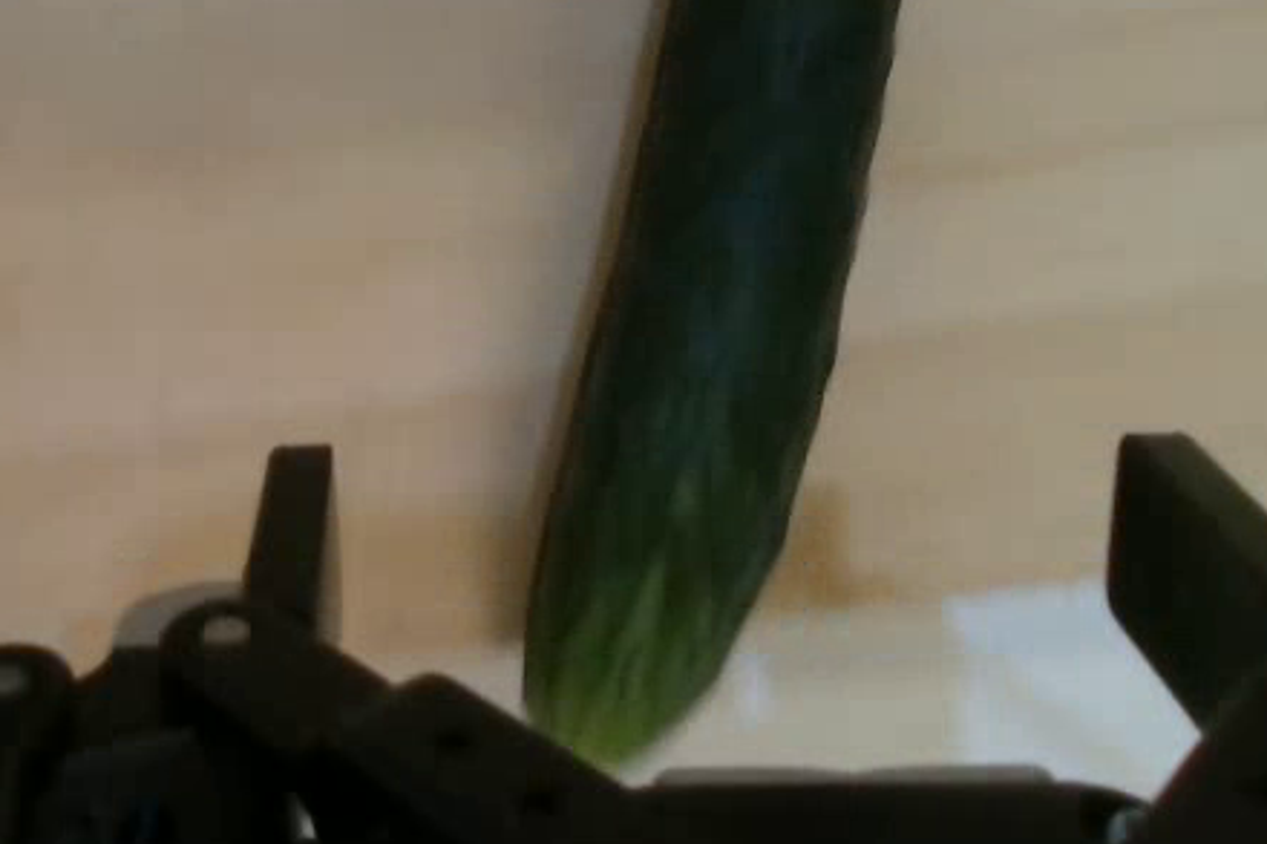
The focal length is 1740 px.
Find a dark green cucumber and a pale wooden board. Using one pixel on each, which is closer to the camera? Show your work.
Dark green cucumber: pixel (712, 349), depth ≈ 27.6 cm
Pale wooden board: pixel (59, 7), depth ≈ 32.1 cm
Comparison: 27.6 < 32.1
Answer: dark green cucumber
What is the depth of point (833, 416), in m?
0.296
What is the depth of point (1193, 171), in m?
0.296
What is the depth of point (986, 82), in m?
0.302
